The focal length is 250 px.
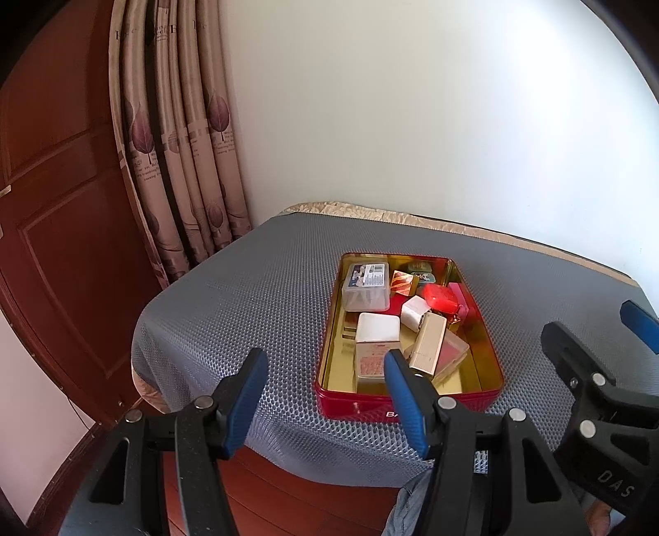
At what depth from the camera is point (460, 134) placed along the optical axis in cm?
47.4

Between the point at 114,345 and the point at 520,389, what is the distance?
1.058 meters

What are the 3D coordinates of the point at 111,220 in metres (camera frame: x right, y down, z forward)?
(-0.649, -0.194, 0.547)

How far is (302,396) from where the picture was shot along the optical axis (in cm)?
24.3

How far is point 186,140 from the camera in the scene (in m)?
0.625

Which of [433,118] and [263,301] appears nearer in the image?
[263,301]

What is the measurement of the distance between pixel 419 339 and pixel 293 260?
0.299 metres

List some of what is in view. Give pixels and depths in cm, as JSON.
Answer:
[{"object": "red tin", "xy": [357, 407], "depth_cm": 19.4}]

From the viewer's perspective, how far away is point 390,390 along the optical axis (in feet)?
0.350

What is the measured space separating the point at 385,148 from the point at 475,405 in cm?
62.2

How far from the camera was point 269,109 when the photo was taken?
65.2 cm

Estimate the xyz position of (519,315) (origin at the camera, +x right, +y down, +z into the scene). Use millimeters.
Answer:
(299, 48, 302)

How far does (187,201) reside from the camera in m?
0.692

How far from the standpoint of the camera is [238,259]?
1.630ft

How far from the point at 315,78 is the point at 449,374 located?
76.0 cm

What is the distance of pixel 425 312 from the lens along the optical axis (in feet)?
0.949

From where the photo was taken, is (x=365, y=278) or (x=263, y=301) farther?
(x=263, y=301)
